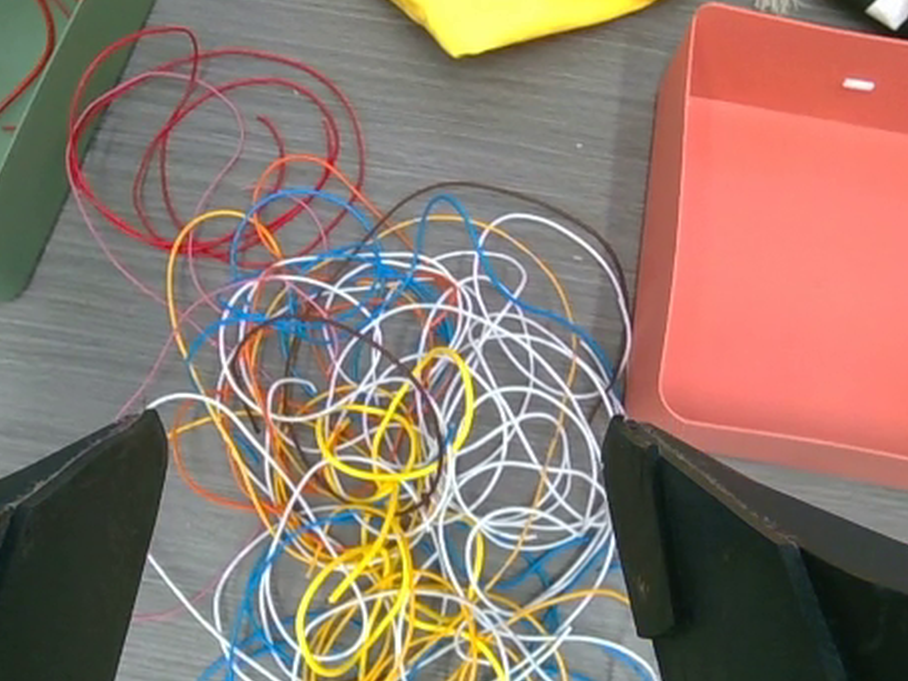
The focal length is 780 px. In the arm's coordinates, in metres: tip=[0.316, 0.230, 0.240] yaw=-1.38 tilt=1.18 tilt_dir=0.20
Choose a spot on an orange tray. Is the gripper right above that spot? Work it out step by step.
Orange tray: pixel (839, 274)
Where the gripper would land: (404, 526)
Gap right in the image ≈ 0.219 m
Gap up in the image ≈ 0.129 m
Image right, in the arm's axes = (cos(yaw), sin(yaw)) = (cos(-1.38), sin(-1.38)) = (0.190, -0.982)
Image up, in the arm's axes = (-sin(yaw), cos(yaw)) = (0.982, 0.190)
Move = gap right × image right + gap up × image up = 0.219 × (0.190, -0.982) + 0.129 × (0.982, 0.190) = (0.168, -0.191) m
Target = tip + move = (0.316, 0.230) + (0.168, -0.191) = (0.484, 0.039) m
Distance to move = √(0.168² + (-0.191)²) = 0.254 m
Lined up (within 0.02 m)? 0.254 ≥ 0.02, so no
